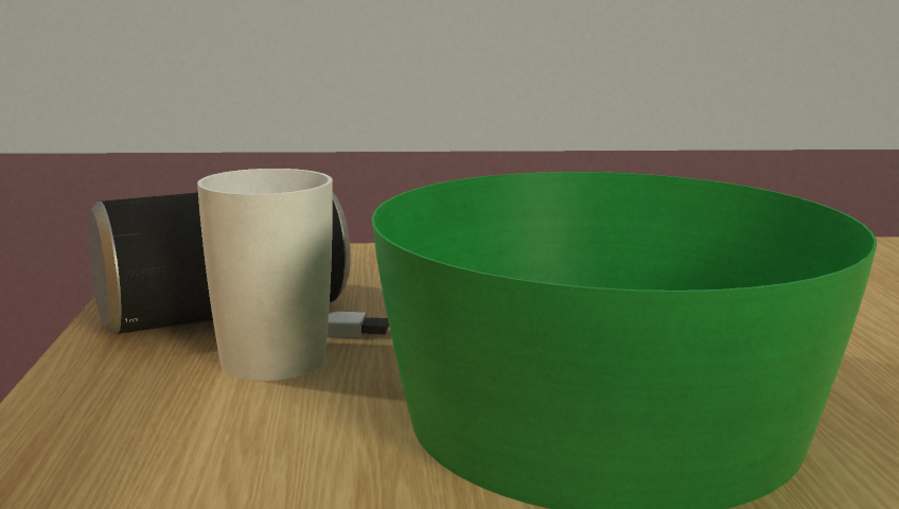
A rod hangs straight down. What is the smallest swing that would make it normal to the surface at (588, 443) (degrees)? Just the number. 79
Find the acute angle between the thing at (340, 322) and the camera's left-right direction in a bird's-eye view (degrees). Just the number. 5
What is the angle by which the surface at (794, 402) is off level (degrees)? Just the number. 79
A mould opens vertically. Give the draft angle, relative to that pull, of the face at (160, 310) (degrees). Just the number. 30
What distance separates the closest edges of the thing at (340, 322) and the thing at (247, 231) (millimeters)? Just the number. 12
